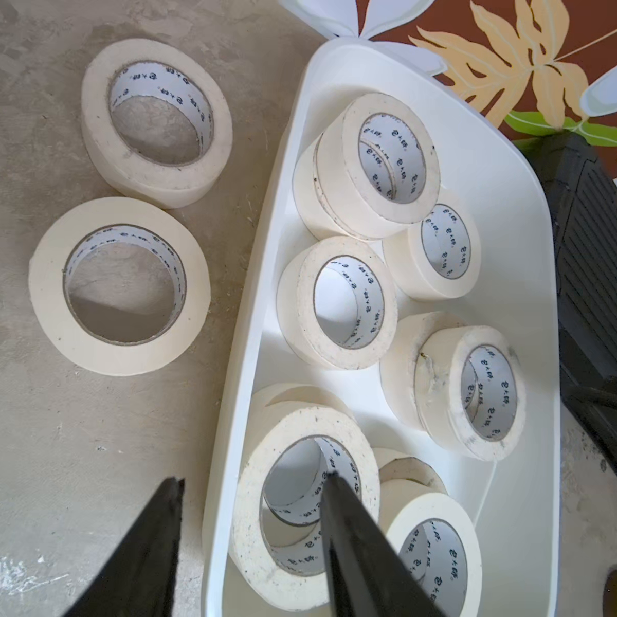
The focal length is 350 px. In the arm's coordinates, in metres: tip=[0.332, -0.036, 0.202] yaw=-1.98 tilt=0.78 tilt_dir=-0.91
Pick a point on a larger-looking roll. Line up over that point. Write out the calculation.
Larger-looking roll: pixel (366, 178)
Spot straight below the gripper: (151, 422)
Error right in the picture ≈ 0.152 m
Error up in the picture ≈ 0.184 m
Picture right, in the arm's axes = (cos(yaw), sin(yaw)) = (cos(-1.98), sin(-1.98)) = (-0.398, -0.917)
Picture up, in the arm's axes = (-sin(yaw), cos(yaw)) = (0.917, -0.398)
Move = error right · picture right + error up · picture up = 0.152 · (-0.398, -0.917) + 0.184 · (0.917, -0.398) = (0.108, -0.213) m
Target = tip + move = (0.332, -0.036) + (0.108, -0.213) = (0.440, -0.249) m
Length of the move = √(0.108² + (-0.213)²) = 0.239 m
Lined up before the move (within 0.02 m)? 0.239 ≥ 0.02, so no
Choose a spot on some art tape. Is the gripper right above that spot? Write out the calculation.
Art tape: pixel (339, 255)
Spot straight below the gripper: (151, 422)
Error right in the picture ≈ 0.151 m
Error up in the picture ≈ 0.132 m
Picture right, in the arm's axes = (cos(yaw), sin(yaw)) = (cos(-1.98), sin(-1.98)) = (-0.398, -0.917)
Picture up, in the arm's axes = (-sin(yaw), cos(yaw)) = (0.917, -0.398)
Move = error right · picture right + error up · picture up = 0.151 · (-0.398, -0.917) + 0.132 · (0.917, -0.398) = (0.061, -0.191) m
Target = tip + move = (0.332, -0.036) + (0.061, -0.191) = (0.393, -0.227) m
Length of the move = √(0.061² + (-0.191)²) = 0.201 m
Lined up (within 0.02 m)? 0.201 ≥ 0.02, so no
